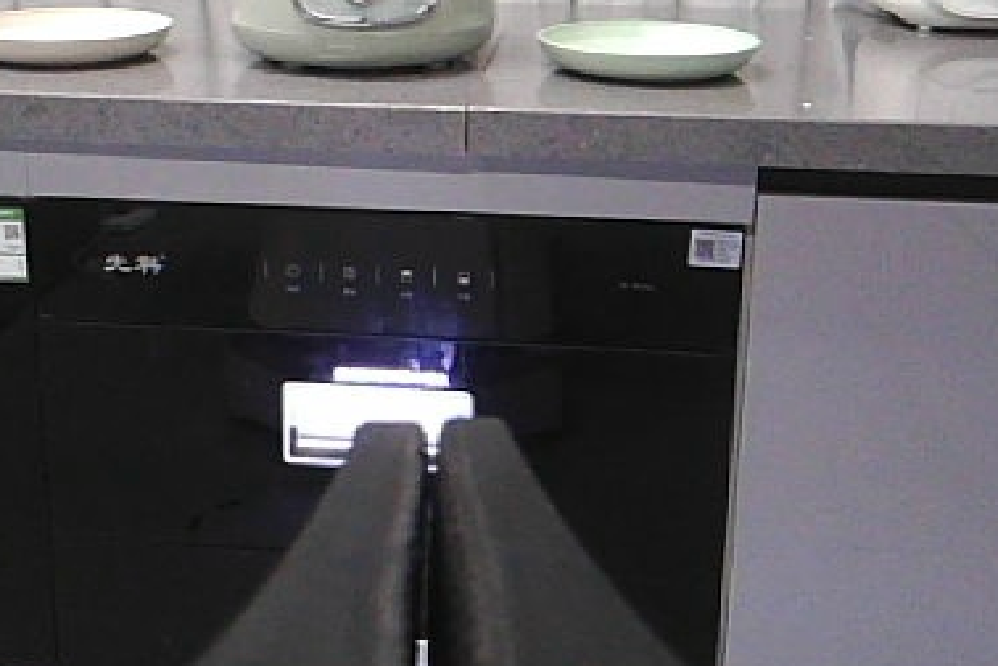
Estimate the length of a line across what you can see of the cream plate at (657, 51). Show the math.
True span ≈ 17.6 cm
Opposite edges: (547, 51), (756, 51)
Span in the image = 756 - 547 = 209 px
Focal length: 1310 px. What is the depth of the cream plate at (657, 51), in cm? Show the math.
Depth = focal length × true span / span in the image = 1310 × 17.6 / 209 = 110.3 cm
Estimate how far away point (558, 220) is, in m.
1.04
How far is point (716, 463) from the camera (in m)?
1.08
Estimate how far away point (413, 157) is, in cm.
103.6
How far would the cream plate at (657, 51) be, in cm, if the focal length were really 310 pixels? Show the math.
Depth = focal length × true span / span in the image = 310 × 17.6 / 209 = 26.1 cm
